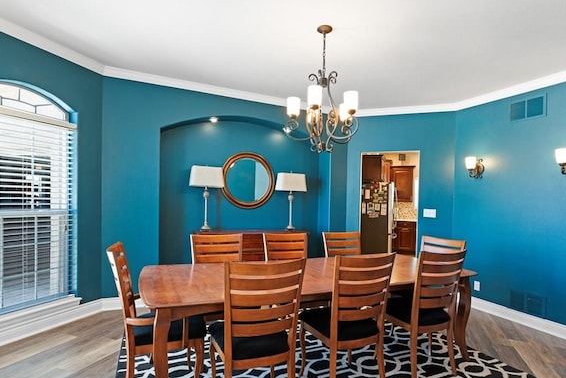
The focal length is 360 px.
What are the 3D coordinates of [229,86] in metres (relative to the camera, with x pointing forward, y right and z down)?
(4.50, -0.66, -1.27)

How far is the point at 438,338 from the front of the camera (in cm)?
339

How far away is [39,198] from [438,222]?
186 inches

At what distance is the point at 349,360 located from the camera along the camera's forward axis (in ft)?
9.32

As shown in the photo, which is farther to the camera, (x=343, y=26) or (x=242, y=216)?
(x=242, y=216)

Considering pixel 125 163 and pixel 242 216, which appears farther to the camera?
pixel 242 216

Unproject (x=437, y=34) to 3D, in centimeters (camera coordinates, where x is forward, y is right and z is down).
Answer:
(289, 124, -124)

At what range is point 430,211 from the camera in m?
4.98

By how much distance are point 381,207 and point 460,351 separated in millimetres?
3147

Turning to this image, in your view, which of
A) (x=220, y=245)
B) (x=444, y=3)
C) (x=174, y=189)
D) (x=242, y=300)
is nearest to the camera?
(x=242, y=300)

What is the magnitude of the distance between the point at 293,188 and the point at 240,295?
313 centimetres

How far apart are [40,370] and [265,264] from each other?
204 cm

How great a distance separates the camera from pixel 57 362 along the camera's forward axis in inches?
108

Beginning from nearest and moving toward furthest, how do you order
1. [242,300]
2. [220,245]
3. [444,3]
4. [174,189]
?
[242,300]
[444,3]
[220,245]
[174,189]

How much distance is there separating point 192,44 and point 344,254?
254 centimetres

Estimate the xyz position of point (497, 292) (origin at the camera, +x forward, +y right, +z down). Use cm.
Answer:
(422, 258, 124)

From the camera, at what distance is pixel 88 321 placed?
3.59 m

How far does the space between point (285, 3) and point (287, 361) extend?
2.34 meters

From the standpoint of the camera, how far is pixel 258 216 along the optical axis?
16.8 feet

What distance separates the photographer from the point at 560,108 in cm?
367

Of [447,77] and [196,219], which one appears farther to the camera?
[196,219]

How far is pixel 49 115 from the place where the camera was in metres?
3.53

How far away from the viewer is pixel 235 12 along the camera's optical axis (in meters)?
2.67
